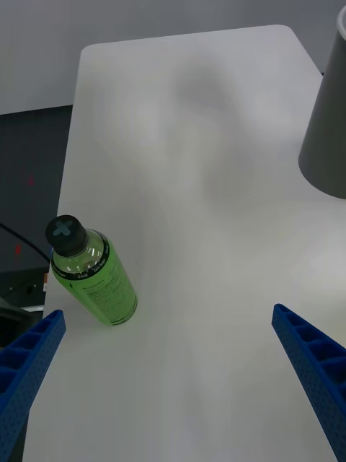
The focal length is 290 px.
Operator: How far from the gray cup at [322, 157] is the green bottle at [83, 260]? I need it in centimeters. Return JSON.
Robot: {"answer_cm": 40.4}
